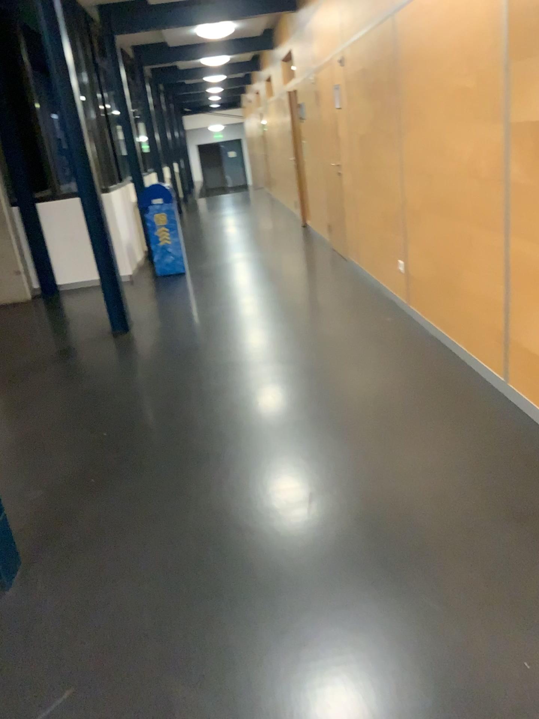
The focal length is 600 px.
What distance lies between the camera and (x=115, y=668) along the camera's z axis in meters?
1.77

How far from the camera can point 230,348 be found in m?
4.38

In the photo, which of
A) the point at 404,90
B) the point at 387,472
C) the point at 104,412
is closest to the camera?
the point at 387,472

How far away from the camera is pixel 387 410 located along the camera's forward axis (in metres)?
3.14

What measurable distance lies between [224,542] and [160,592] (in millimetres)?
316

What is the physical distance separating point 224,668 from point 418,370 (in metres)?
2.26

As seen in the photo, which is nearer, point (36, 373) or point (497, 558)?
point (497, 558)

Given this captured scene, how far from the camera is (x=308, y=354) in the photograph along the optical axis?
4.09m

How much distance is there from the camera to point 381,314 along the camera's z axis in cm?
468

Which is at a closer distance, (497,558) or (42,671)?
(42,671)

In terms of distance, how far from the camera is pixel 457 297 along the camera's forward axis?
3566 mm

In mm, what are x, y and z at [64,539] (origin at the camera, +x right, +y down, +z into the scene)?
(-824, 759, 2428)

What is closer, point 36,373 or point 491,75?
point 491,75

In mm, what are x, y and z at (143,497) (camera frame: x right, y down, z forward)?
(-550, 640, 2643)

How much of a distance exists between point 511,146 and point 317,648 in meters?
2.17

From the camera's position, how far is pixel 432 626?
176cm

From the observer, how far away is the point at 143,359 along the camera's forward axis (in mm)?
4391

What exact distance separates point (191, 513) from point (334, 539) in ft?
2.05

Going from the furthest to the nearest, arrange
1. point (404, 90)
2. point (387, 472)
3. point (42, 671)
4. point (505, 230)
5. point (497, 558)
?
point (404, 90) > point (505, 230) > point (387, 472) > point (497, 558) > point (42, 671)

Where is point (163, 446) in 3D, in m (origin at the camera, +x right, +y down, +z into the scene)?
(-0.54, 0.49, 3.07)

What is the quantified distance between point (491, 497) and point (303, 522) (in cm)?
73

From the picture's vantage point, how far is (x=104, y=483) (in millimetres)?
2801

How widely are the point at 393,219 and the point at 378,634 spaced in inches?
136
